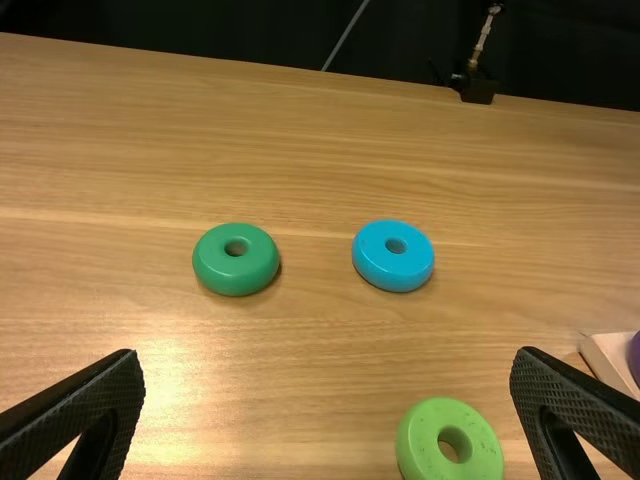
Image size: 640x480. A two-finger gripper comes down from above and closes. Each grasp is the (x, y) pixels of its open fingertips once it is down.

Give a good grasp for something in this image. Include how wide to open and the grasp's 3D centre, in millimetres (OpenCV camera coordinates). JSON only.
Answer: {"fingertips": [[340, 242], [443, 280]], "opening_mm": 82, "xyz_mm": [51, 17, 296]}

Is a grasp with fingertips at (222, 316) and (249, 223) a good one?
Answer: Yes

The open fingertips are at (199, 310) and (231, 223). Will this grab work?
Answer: Yes

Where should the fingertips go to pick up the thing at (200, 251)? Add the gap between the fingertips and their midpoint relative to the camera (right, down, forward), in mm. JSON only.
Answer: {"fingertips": [[177, 266], [292, 263]], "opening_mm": 78, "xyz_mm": [-60, 18, 272]}

